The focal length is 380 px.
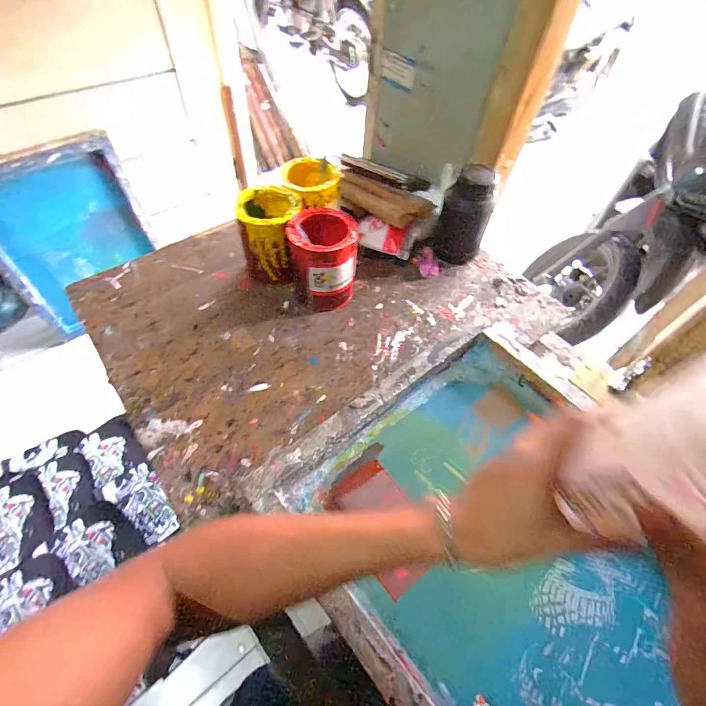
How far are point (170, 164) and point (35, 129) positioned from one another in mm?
373

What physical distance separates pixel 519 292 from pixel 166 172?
129.2 cm

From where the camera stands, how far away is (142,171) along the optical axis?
1.268m

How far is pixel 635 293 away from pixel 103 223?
1.724 meters

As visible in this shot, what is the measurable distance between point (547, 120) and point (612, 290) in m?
1.349

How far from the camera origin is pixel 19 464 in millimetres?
1123

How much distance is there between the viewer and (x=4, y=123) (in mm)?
1056

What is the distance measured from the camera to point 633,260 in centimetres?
114.1

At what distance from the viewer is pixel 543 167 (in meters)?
2.160

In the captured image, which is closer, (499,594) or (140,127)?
(499,594)

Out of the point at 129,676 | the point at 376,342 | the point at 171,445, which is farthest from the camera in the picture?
the point at 376,342

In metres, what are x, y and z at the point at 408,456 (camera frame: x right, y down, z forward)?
(0.077, 0.144, 0.527)

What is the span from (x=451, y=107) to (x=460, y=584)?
77.4cm

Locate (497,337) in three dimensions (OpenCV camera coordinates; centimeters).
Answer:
(23.6, -2.6, 61.4)

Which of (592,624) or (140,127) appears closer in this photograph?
(592,624)

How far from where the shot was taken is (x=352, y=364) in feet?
2.012

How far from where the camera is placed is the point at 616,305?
1.150m

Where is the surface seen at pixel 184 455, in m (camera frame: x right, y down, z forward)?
(-0.231, 0.140, 0.515)

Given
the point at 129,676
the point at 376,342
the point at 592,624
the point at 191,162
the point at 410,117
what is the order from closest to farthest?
the point at 129,676
the point at 592,624
the point at 376,342
the point at 410,117
the point at 191,162

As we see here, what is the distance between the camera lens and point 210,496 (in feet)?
1.604

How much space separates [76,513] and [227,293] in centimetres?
84.8

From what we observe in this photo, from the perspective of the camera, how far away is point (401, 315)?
0.680 metres

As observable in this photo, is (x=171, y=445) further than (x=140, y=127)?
No
